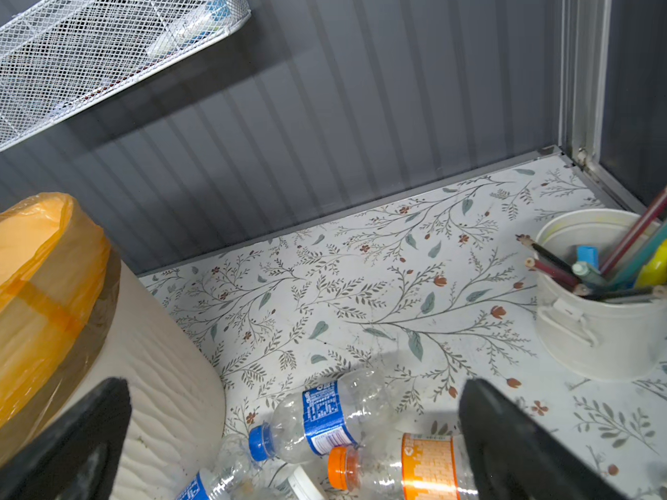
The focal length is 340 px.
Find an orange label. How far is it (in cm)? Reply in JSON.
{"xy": [429, 476], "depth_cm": 26.4}
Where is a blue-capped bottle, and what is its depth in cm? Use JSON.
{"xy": [213, 493], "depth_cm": 32.5}
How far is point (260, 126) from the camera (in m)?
0.567
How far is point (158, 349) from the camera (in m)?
0.352
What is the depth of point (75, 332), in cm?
26.6
